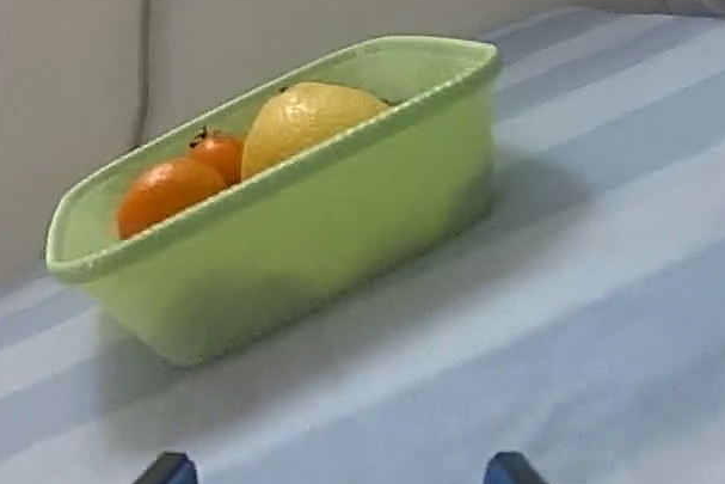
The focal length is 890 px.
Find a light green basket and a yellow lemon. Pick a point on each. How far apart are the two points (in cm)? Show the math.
Light green basket: at (253, 257), depth: about 25.8 cm
Yellow lemon: at (300, 117), depth: about 30.3 cm
Offset across the image: about 5.0 cm
Depth offset = 30.3 - 25.8 = 4.5 cm
Total distance = sqrt(offset across the image^2 + depth offset^2) = sqrt(5.0^2 + 4.5^2) = 6.7 cm
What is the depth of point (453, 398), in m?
0.21
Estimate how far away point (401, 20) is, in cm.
57.9
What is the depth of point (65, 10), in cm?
53.0
